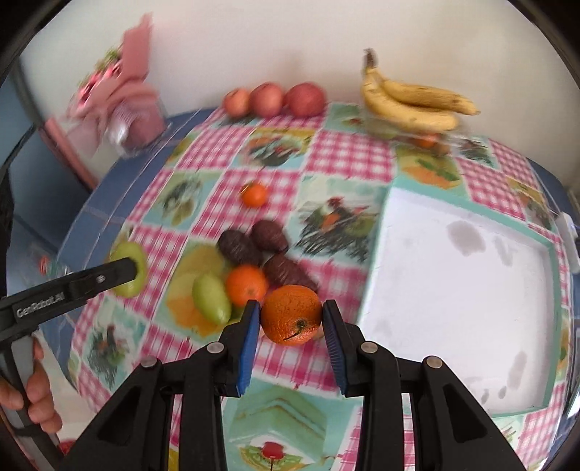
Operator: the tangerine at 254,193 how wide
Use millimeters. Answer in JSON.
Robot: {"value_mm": 33}
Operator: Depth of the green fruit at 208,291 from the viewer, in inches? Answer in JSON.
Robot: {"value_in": 7.5}
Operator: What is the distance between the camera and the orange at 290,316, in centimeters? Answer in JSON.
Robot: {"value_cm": 10.7}
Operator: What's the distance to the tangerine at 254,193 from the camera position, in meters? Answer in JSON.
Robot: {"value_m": 0.248}
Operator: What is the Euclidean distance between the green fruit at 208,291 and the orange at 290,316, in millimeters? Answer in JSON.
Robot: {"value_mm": 111}
